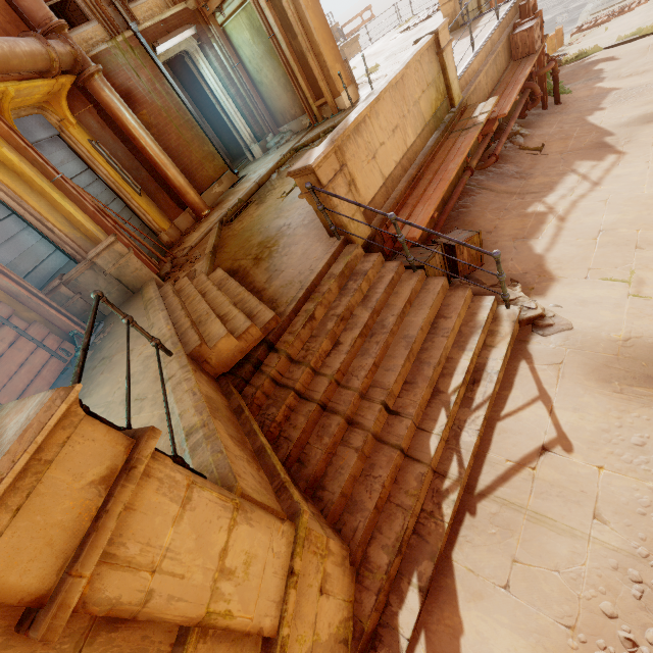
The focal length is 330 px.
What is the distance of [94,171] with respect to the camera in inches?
328

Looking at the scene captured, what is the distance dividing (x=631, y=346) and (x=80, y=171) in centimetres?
1108

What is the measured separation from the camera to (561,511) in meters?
2.95

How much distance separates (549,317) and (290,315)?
11.4 ft

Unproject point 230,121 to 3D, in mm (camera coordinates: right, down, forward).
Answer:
(-3571, -7577, 12094)

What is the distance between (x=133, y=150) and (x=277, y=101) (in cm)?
534

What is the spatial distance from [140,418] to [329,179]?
3.81m

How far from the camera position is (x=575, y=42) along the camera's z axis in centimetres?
1850

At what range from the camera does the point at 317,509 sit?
10.8ft

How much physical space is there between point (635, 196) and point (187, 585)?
832 centimetres

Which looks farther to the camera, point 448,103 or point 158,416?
point 448,103

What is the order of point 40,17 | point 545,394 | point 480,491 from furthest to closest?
point 40,17
point 545,394
point 480,491

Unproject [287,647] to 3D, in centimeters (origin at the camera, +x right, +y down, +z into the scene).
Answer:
(-24, 198, 202)

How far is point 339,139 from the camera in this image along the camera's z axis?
15.8 ft

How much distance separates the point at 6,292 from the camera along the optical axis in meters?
5.06

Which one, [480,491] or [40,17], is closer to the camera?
[480,491]

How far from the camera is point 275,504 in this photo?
8.12 feet

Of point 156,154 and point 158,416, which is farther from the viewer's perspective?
point 156,154

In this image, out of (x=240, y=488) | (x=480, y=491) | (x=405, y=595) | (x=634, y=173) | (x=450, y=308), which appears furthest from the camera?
(x=634, y=173)

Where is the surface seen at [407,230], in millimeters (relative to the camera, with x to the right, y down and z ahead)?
(1338, -1591, 5387)

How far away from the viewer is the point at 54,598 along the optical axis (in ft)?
3.78

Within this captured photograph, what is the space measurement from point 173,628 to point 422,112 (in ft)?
26.1

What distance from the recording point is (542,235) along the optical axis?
5.84m
